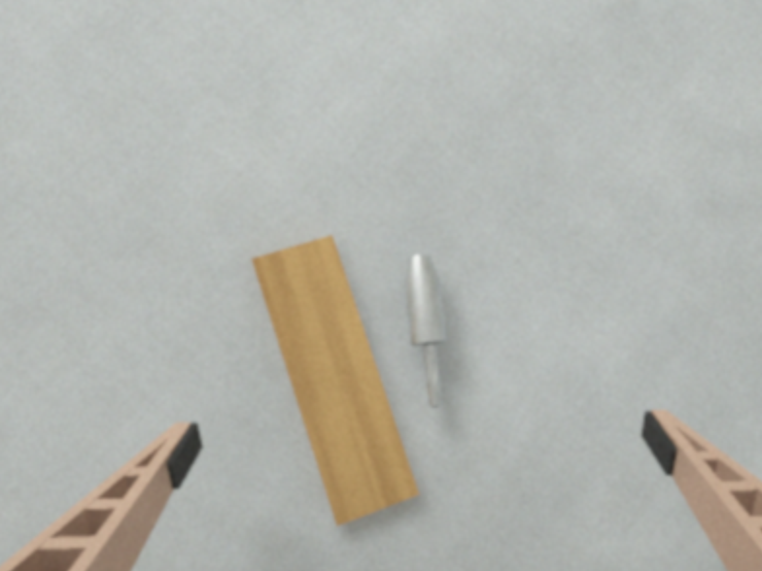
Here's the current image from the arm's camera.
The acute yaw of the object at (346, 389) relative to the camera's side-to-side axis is 72°.
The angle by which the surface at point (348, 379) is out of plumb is 90°.
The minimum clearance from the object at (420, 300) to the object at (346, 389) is 1.0 cm.
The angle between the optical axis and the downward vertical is 12°.
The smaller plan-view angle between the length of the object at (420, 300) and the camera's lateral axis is 84°.
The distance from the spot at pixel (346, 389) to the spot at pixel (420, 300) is 3.2 cm.
